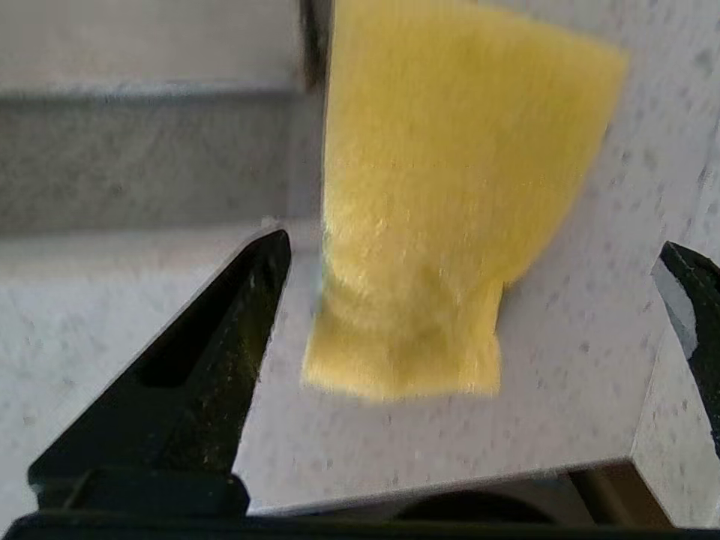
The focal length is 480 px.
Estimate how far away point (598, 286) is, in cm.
14.8
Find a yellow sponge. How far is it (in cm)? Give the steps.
Pixel: (436, 209)
Endpoints: (323, 193), (567, 213)
Span in pixels = sqrt((567 - 323)^2 + (213 - 193)^2) = 245 px
True span: about 5.7 cm
Depth = focal length * true span / span in pixels = 480 * 5.7 / 245 = 11.2 cm
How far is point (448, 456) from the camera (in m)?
0.165
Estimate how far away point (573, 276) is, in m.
0.146
